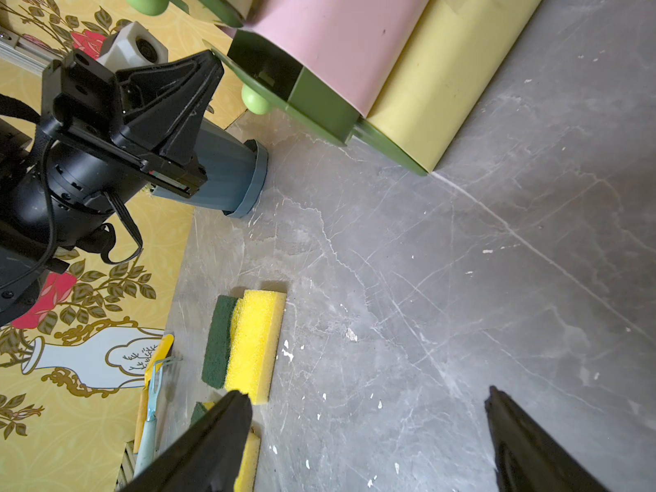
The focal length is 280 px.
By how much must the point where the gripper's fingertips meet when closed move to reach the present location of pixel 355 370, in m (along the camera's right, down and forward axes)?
(0.013, 0.047, 0.138)

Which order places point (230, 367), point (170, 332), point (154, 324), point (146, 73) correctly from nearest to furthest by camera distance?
point (146, 73), point (230, 367), point (170, 332), point (154, 324)

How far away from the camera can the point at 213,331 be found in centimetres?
42.3

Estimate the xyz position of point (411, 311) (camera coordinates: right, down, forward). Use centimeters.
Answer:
(6.5, 4.7, 20.5)

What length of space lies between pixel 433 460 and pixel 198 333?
1.543 ft

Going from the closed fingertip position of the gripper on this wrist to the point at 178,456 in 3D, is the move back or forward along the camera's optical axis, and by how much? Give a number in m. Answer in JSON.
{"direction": "back", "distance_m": 0.023}

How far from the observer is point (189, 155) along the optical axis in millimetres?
234

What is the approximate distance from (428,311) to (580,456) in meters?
0.102

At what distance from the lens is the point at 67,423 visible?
63.8 cm

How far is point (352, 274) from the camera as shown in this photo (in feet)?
0.860

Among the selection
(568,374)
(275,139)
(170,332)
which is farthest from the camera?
(170,332)

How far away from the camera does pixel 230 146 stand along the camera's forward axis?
45.6 cm

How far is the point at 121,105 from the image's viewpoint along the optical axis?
0.204 meters

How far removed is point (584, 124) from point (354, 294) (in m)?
0.198

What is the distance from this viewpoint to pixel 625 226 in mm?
122

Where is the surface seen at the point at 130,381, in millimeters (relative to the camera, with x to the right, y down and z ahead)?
(-453, 295, 702)

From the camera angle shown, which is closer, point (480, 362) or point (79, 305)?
point (480, 362)

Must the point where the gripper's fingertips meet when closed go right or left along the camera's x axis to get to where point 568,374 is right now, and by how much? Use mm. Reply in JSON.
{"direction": "right", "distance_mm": 110}

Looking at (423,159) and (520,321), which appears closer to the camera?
(520,321)

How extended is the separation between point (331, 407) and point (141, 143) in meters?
0.243

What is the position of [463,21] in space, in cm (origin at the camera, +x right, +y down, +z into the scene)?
(7.9, -12.1, 15.2)

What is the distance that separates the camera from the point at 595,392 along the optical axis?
0.117 metres

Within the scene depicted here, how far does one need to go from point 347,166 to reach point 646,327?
261mm

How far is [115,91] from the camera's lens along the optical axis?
207mm

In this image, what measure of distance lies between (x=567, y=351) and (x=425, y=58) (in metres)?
0.172

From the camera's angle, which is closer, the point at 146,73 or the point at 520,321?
the point at 520,321

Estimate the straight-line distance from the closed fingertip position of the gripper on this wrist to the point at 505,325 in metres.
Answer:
0.112
